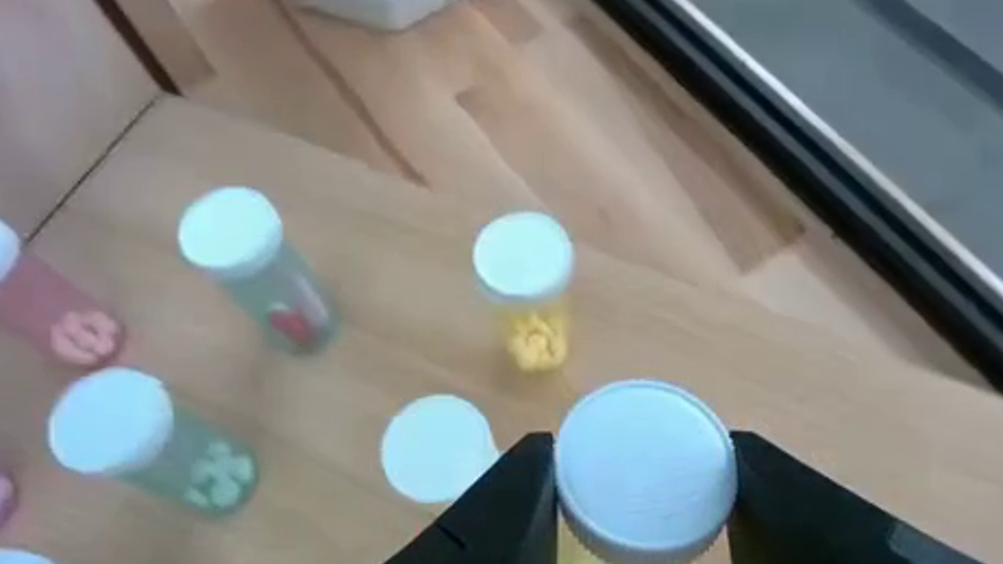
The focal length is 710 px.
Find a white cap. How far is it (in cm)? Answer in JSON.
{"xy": [645, 449], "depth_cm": 9.6}
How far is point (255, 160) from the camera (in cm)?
27.6
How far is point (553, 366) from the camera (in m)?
0.239
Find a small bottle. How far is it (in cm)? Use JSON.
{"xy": [233, 244], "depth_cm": 18.8}
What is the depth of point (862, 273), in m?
0.305
